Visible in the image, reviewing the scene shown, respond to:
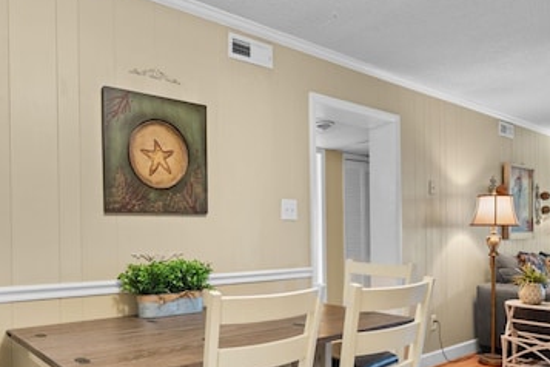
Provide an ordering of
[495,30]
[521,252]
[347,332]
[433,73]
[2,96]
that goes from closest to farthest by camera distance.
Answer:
[347,332] → [2,96] → [495,30] → [433,73] → [521,252]

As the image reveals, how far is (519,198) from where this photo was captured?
17.7 ft

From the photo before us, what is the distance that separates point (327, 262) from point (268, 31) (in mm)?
2939

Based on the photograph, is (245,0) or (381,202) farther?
(381,202)

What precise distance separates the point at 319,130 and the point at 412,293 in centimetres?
307

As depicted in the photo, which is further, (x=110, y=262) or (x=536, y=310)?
(x=536, y=310)

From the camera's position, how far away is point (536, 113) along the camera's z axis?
207 inches

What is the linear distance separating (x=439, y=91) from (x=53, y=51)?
3.29 metres

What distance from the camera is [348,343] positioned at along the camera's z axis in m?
1.56

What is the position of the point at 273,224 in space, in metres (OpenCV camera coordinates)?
(-0.02, 0.25, 2.95)

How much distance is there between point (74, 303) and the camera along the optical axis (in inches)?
81.3

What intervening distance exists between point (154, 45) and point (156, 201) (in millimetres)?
781

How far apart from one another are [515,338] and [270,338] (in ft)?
10.0

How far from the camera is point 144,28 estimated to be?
8.02 ft

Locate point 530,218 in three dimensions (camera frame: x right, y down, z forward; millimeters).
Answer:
(2780, 408, 5634)

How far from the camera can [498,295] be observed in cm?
443

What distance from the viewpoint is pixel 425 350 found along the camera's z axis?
4.06 metres

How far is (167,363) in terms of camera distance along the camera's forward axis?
1.40 meters

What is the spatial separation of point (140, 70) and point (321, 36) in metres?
1.25

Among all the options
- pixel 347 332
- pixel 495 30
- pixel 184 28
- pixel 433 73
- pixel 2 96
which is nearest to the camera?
pixel 347 332

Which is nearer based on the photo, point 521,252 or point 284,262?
point 284,262

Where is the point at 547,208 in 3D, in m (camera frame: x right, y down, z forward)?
(3.10, 0.32, 5.92)

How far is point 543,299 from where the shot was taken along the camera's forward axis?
13.1ft
